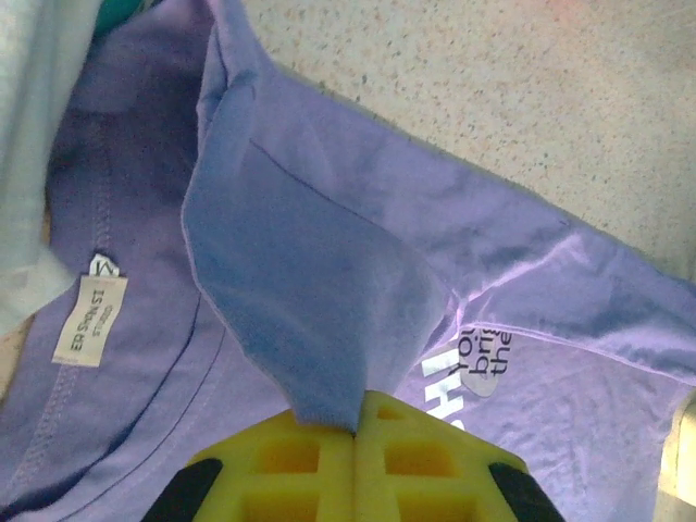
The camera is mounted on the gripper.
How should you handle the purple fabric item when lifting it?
Grip a fold of the cloth firmly and lift it slowly so it doesn't slip or snag.
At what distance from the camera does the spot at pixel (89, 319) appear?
16.7 cm
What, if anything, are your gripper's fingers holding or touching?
The yellow fingers are pinching the tip of a fold of purple-blue fabric.
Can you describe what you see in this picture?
A yellow two-fingered gripper pinches a purple garment with a sewn-in tag and printed lettering, lying on a speckled pale surface with a pale cloth at the left edge.
